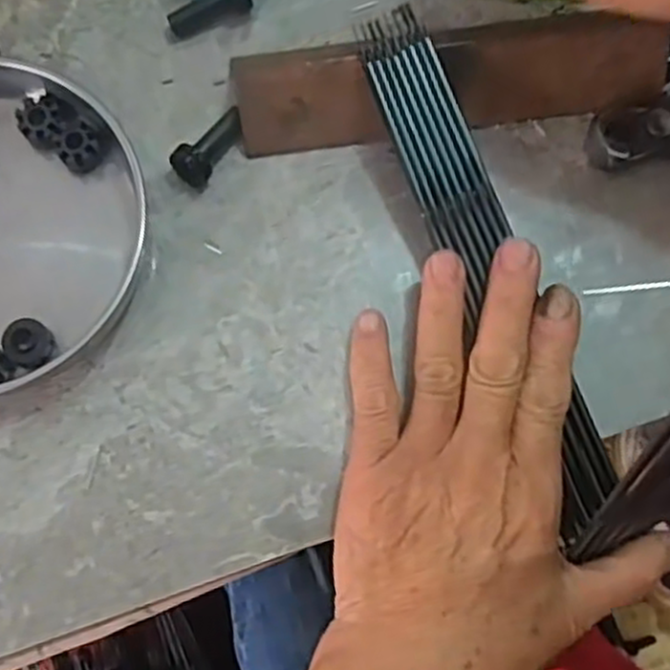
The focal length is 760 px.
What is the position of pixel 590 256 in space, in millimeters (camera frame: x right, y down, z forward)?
(106, -33, 330)

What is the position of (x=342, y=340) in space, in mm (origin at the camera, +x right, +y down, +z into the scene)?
(2, 3, 317)

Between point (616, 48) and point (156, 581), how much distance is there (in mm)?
287

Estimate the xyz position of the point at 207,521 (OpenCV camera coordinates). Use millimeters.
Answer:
(-51, 74, 297)

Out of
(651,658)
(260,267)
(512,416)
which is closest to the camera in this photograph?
(512,416)

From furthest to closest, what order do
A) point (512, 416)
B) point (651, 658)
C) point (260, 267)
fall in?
point (651, 658), point (260, 267), point (512, 416)

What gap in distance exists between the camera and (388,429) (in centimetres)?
28.9

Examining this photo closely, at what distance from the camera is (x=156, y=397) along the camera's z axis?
30.6 centimetres

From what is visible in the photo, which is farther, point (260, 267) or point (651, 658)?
point (651, 658)

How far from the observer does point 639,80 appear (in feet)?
1.11

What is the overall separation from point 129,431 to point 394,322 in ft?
0.39

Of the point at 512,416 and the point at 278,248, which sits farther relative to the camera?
the point at 278,248

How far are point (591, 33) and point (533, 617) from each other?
0.23m

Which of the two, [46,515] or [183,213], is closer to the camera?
[46,515]

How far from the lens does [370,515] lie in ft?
0.92

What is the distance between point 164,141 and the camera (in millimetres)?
335

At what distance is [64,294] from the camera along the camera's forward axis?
0.32 metres

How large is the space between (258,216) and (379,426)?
0.11 meters

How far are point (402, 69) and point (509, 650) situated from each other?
0.22m

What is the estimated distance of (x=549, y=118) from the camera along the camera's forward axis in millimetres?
345

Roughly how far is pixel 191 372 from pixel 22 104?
14.0 centimetres

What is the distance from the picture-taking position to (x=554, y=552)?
0.28 meters

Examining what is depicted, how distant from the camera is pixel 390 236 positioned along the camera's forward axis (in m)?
0.33
